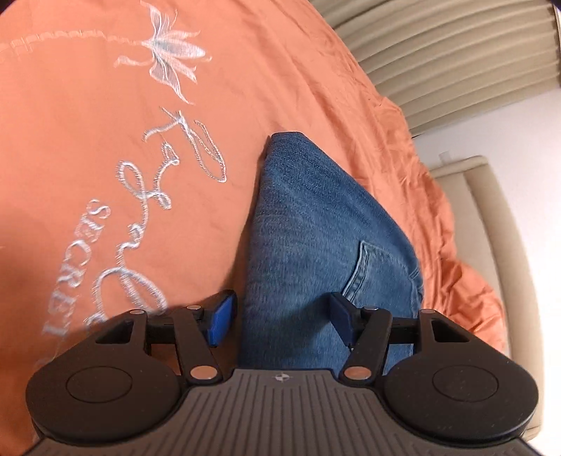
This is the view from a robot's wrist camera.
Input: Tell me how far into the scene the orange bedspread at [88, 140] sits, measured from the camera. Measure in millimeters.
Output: Looks like 79 mm.
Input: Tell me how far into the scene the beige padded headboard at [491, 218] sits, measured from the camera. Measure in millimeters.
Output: Looks like 1271 mm.
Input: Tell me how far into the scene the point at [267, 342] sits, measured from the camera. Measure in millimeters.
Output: Looks like 118 mm.
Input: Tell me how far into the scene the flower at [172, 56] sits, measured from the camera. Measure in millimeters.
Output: Looks like 122 mm.
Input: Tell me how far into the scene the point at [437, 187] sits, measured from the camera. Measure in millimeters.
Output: Looks like 928 mm.
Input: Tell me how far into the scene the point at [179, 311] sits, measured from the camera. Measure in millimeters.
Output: Looks like 92 mm.
